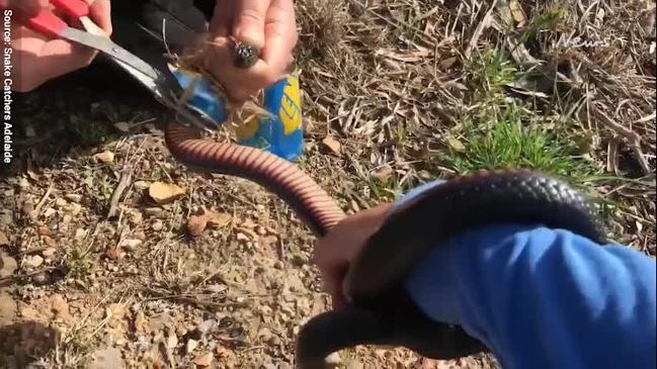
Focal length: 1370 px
(1) 0.01 metres of clearance, enough for the metal scissor blade at pixel column 164, row 94?
Solution: no
(2) Ignore everything else; how wide is the blue and yellow can at pixel column 256, row 128, in metres?
Solution: 0.074
(3) Estimate the distance that separates the blue and yellow can at pixel column 256, row 128 and the metal scissor blade at pixel column 164, row 94. Give it in metres.
Solution: 0.159
(4) Give the depth of the metal scissor blade at pixel column 164, row 94 relative to the camera. Give it in metres.
Solution: 1.051
